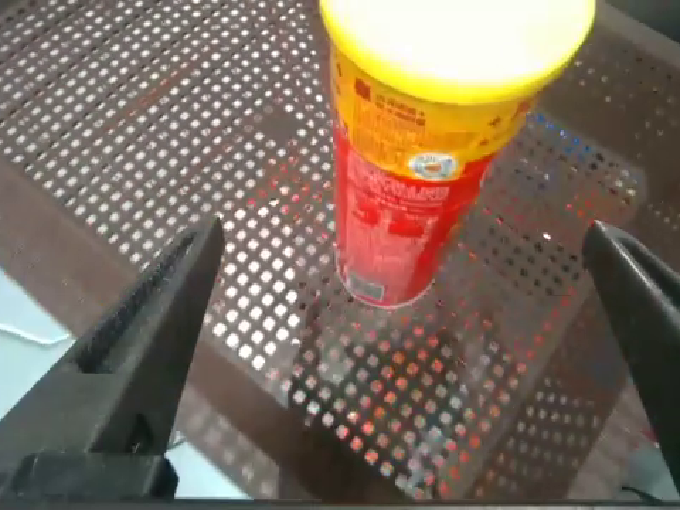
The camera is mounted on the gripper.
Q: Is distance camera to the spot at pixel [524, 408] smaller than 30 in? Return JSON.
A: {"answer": true}
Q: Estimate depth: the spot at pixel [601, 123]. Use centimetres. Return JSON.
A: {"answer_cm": 33.6}
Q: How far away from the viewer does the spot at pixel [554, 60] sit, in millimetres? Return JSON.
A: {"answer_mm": 117}
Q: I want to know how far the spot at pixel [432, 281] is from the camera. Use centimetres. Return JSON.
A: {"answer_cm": 29.7}
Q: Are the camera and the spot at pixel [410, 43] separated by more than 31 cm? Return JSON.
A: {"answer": false}
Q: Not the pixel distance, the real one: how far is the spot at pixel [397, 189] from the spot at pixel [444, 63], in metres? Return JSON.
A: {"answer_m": 0.059}
